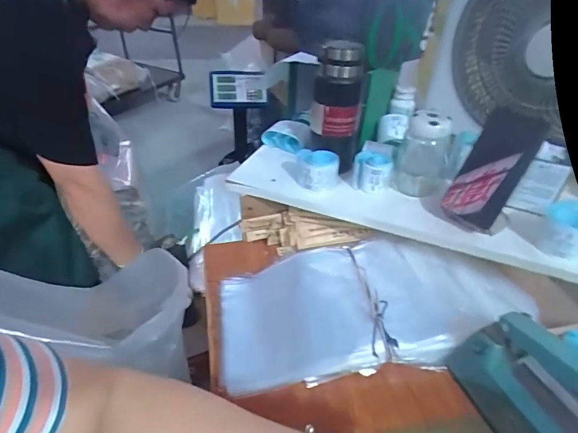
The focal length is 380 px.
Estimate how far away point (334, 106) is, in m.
0.597
